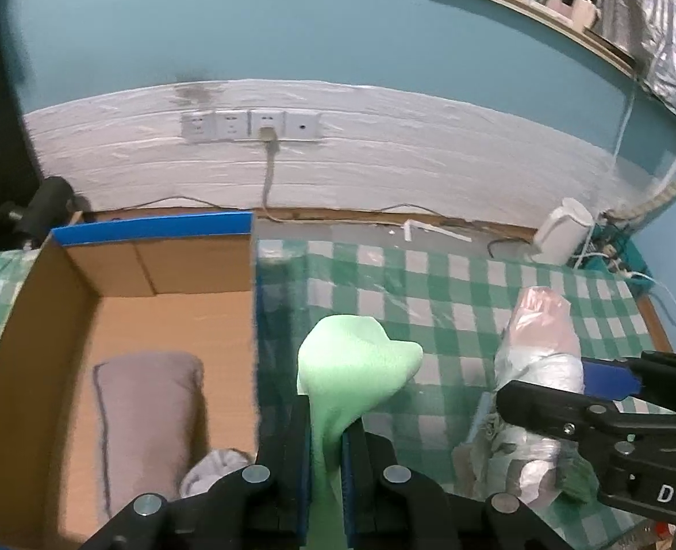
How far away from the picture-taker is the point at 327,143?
86.0 centimetres

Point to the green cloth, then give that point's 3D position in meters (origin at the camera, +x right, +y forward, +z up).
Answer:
(348, 379), at (0.003, 0.111, -0.034)

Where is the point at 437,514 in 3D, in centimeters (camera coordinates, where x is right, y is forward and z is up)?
(2.2, 5.9, -4.9)

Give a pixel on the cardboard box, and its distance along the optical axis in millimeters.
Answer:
[53, 374], 259 millimeters

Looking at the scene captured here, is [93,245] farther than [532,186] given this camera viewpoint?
No

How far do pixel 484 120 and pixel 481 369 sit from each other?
71.8cm

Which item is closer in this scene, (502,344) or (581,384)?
(581,384)

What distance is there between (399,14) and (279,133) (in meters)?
0.413

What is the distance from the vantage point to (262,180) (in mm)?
927

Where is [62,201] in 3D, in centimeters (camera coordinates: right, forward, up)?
(-74.8, 74.0, 22.8)

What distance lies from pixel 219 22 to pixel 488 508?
848mm

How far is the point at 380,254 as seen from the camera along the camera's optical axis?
42.3 centimetres

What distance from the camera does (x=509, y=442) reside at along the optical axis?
0.126m

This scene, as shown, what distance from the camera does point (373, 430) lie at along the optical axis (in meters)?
0.295

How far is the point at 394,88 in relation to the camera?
29.57 inches

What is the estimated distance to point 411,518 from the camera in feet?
0.193

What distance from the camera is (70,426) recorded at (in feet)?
0.817

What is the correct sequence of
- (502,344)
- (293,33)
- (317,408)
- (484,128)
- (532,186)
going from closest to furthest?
(317,408) < (502,344) < (293,33) < (484,128) < (532,186)

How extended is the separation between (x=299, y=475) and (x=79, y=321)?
1.224ft
